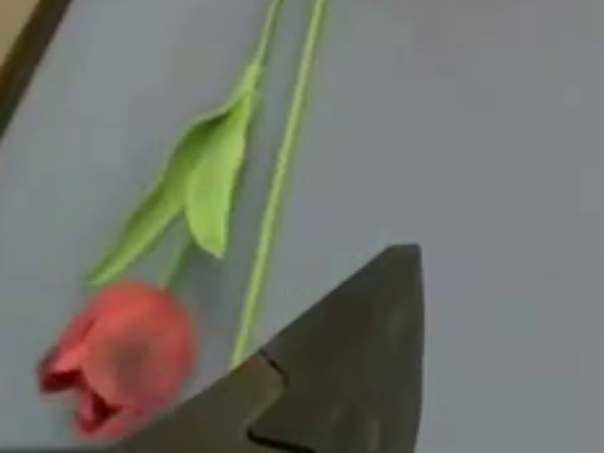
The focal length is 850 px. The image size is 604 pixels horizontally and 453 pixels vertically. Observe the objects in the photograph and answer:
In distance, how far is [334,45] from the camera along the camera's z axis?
351 mm

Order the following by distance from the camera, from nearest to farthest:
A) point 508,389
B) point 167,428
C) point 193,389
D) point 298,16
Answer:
point 167,428, point 508,389, point 193,389, point 298,16

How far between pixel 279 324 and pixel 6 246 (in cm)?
11.5

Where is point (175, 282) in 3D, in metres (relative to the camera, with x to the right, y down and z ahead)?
(-0.041, 0.018, 0.304)

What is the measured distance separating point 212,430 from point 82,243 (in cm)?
27.0

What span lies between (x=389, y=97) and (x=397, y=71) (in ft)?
0.05

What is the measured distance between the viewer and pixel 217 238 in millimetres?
268

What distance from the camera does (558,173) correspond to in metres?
0.28

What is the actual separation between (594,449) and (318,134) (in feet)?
0.51

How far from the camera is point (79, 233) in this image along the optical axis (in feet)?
1.08

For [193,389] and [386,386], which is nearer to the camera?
[386,386]

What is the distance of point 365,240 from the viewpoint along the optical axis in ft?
0.96

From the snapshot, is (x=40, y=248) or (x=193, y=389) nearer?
(x=193, y=389)

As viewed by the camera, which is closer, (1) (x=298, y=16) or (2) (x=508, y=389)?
(2) (x=508, y=389)

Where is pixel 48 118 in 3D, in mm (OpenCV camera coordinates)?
(-102, -46, 369)

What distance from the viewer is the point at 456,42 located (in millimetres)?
334

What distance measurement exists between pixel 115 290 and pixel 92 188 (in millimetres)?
84

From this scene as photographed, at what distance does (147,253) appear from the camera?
0.31m

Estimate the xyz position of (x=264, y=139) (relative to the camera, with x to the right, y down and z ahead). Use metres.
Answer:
(-0.013, -0.034, 0.331)

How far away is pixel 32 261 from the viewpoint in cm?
32.7

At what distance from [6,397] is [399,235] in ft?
0.45

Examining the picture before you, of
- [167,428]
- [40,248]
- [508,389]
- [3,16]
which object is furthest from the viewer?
[3,16]

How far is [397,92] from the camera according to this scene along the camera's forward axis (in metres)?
0.33
